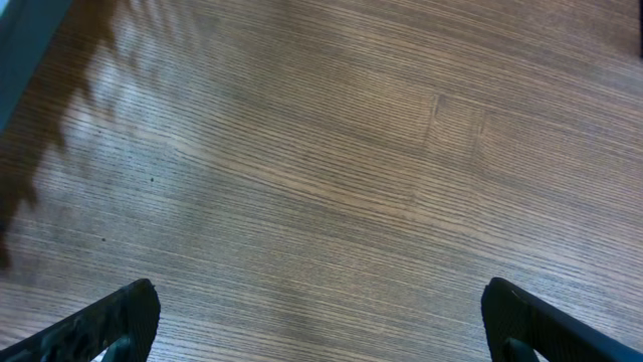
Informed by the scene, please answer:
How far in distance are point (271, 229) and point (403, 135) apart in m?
0.110

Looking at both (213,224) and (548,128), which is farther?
(548,128)

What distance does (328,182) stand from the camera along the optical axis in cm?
21.6

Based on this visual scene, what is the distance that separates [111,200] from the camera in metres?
0.199

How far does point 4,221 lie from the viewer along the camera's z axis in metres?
0.190

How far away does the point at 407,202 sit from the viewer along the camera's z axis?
220mm

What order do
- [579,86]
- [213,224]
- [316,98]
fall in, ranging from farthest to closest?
1. [579,86]
2. [316,98]
3. [213,224]

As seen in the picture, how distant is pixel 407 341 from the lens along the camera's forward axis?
0.207 meters

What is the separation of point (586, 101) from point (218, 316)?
30.7cm

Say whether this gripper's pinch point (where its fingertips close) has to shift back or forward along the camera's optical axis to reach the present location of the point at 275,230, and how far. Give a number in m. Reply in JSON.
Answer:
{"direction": "forward", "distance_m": 0.112}

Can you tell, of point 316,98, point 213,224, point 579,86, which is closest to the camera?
point 213,224

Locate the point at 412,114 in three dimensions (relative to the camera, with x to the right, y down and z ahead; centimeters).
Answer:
(6.3, -4.8, 23.0)

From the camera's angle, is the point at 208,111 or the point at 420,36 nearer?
the point at 208,111

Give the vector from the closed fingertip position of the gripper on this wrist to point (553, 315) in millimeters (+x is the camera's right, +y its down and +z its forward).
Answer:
(50, -6, -27)

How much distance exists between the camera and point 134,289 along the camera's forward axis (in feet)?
0.283

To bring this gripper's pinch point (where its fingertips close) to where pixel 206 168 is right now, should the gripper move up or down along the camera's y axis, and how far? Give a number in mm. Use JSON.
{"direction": "up", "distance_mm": 42}

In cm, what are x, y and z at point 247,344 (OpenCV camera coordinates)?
(-4.6, 9.8, 19.6)

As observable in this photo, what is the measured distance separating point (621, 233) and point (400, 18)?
22.6 centimetres

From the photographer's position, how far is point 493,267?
0.724ft

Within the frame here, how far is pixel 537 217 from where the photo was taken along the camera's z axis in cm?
23.0

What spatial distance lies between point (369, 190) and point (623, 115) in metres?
0.212

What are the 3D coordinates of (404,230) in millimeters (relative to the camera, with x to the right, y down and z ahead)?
(54, 32, 217)

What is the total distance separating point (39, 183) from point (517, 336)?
0.251 metres

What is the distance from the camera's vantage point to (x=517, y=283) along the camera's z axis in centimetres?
22.1

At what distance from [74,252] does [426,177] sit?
226mm

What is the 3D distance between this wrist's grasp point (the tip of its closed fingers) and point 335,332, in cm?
12.3

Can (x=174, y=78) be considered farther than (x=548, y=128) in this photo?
No
